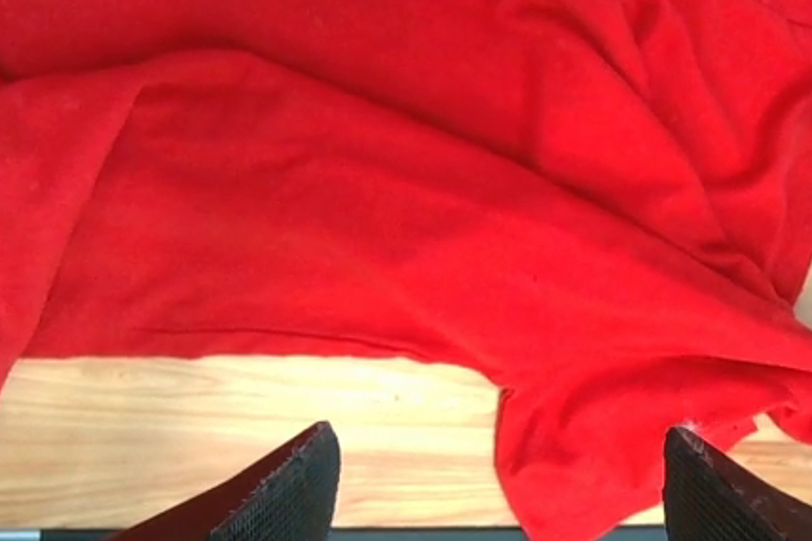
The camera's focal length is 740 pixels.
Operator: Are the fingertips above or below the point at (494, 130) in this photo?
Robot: below
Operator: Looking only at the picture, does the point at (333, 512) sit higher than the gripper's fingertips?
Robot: no
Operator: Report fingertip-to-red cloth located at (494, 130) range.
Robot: 197 millimetres
